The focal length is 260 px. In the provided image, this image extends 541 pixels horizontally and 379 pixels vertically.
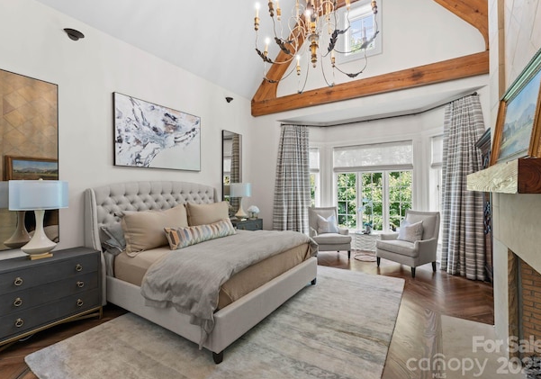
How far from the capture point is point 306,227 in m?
5.26

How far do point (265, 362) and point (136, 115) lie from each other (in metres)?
3.19

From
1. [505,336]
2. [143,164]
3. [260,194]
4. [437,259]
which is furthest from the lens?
[260,194]

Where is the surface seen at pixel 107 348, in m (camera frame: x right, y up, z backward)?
(-1.30, -1.27, -2.11)

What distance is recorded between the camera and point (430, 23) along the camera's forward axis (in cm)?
384

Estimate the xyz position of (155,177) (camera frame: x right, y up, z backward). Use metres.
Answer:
(-1.62, 0.17, -3.69)

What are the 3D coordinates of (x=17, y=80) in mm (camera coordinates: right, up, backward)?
(-2348, 1014, -2461)

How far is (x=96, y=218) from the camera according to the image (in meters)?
2.88

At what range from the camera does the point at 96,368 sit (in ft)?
6.18

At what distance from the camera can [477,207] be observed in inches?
140

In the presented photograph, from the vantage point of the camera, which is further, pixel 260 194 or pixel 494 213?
pixel 260 194

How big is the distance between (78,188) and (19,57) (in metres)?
1.33

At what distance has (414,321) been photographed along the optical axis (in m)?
2.49

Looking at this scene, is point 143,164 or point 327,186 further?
point 327,186

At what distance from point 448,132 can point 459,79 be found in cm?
76

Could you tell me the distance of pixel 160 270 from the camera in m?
2.24

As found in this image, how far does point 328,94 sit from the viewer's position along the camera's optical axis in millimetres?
4591

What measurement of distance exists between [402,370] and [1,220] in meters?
3.52

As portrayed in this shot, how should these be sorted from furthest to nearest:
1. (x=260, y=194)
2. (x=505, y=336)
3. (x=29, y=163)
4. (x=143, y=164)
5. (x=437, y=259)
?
(x=260, y=194)
(x=437, y=259)
(x=143, y=164)
(x=29, y=163)
(x=505, y=336)

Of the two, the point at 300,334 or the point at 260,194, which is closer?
the point at 300,334

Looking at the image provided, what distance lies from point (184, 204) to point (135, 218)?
83 centimetres

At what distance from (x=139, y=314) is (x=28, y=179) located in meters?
1.67

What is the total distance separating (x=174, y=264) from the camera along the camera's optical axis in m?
2.20
